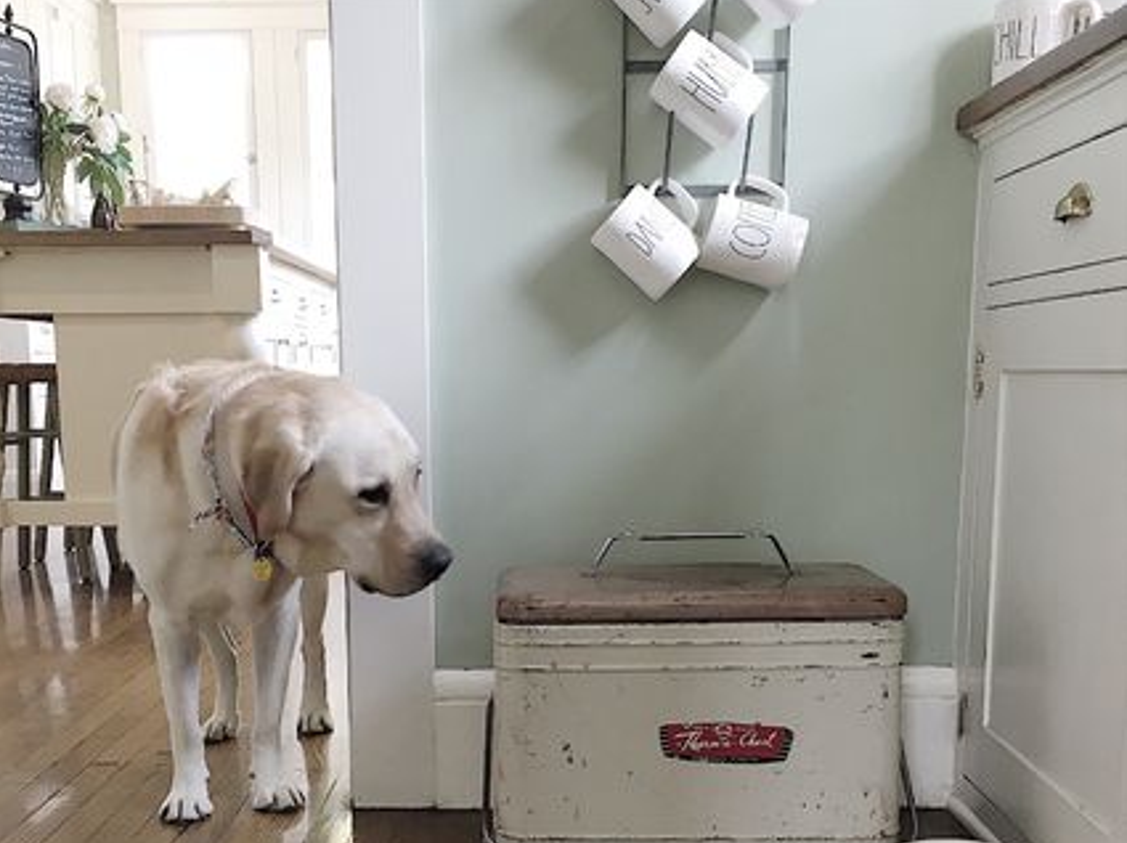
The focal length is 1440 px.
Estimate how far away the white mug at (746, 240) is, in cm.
181.3
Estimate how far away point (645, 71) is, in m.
1.854
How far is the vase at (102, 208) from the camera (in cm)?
405.5
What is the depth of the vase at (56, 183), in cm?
441.4
